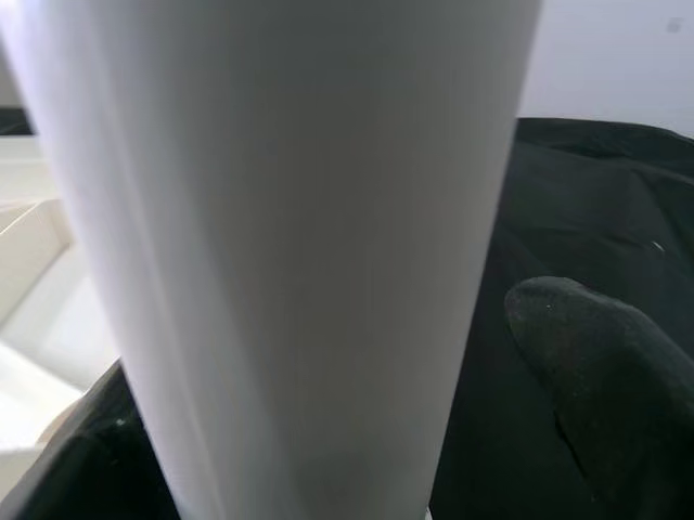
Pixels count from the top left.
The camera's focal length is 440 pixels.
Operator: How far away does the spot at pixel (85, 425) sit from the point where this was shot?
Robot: It's 57 millimeters away.
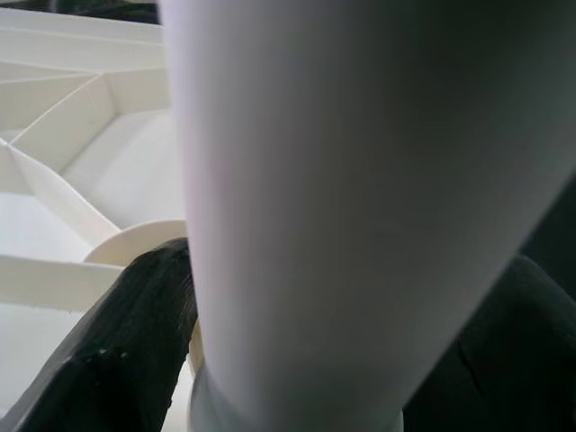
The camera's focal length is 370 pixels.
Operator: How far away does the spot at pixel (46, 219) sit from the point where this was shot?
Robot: It's 206 millimeters away.
